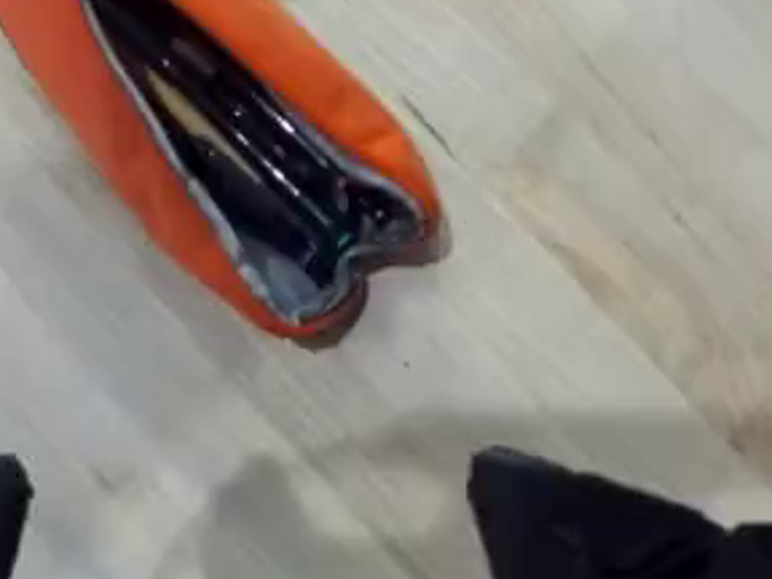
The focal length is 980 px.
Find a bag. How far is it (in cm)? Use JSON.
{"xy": [207, 113], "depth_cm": 39.7}
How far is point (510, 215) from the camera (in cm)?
41.5
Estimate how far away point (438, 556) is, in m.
0.423
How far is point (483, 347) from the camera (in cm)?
41.8
